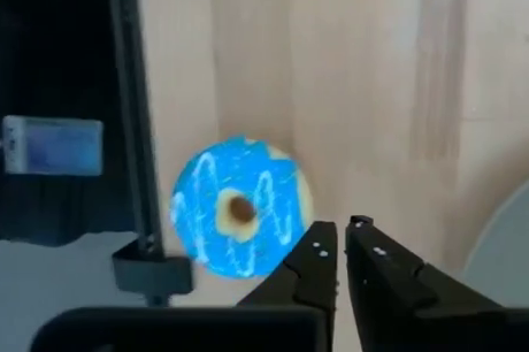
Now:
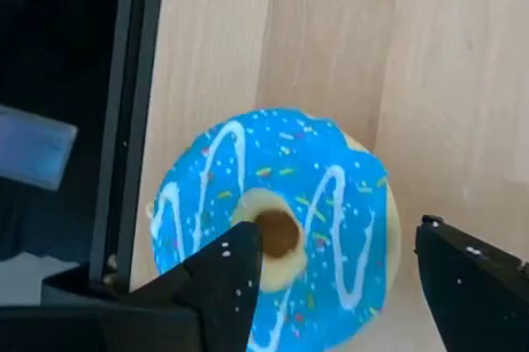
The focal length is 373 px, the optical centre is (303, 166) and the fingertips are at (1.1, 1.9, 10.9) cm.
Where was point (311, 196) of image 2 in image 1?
[255, 189]
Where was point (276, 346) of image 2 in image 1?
[253, 270]
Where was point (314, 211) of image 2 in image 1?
[258, 197]
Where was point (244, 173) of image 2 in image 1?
[217, 181]
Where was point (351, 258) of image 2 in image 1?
[282, 218]
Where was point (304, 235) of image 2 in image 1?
[255, 210]
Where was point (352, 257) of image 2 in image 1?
[283, 217]
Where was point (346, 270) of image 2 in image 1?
[281, 225]
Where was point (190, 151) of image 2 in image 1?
[184, 171]
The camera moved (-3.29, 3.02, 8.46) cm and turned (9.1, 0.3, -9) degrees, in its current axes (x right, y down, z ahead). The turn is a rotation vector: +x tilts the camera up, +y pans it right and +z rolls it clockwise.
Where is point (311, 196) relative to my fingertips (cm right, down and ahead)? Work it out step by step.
Match in image 1: (255, 189)
Lens distortion: small
With the camera's turn undone = (255, 189) rotated by (-9.1, -0.3, 9) degrees = (244, 241)
Shift in x = 244 - 311 = -67 px
Pixels from centre = 244 - 303 = -59 px
Depth = (focal length × move right - pixels from centre × move ahead) / shift = (373 × (-3.29) - (-59) × 8.46) / (-67) = (-1227.17 - (-499.14)) / (-67) = -728.03 / (-67) = 10.9 cm
Right of the camera = (x - centre x) × depth / focal length = (311 - 303) × 10.9 / 373 = 0.2 cm
Down from the camera = (y - centre y) × depth / focal length = (196 - 166) × 10.9 / 373 = 0.9 cm
Offset = (right, down, depth) - fingertips = (0.2, 0.9, 10.9) - (1.1, 1.9, 10.9) = (-0.9, -1.0, 0.0) cm
Is that point where the fingertips would close? yes
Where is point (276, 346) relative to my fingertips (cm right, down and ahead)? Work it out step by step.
Match in image 1: (253, 270)
Lens distortion: small
With the camera's turn undone = (253, 270) rotated by (-9.1, -0.3, 9) degrees = (227, 327)
Shift in x = 227 - 276 = -49 px
Pixels from centre = 227 - 303 = -76 px
Depth = (focal length × move right - pixels from centre × move ahead) / shift = (373 × (-3.29) - (-76) × 8.46) / (-49) = (-1227.17 - (-642.96)) / (-49) = -584.21 / (-49) = 11.9 cm
Right of the camera = (x - centre x) × depth / focal length = (276 - 303) × 11.9 / 373 = -0.9 cm
Down from the camera = (y - centre y) × depth / focal length = (346 - 166) × 11.9 / 373 = 5.7 cm
Offset = (right, down, depth) - fingertips = (-0.9, 5.7, 11.9) - (1.1, 1.9, 10.9) = (-2.0, 3.8, 1.0) cm
Is that point where the fingertips would close? no
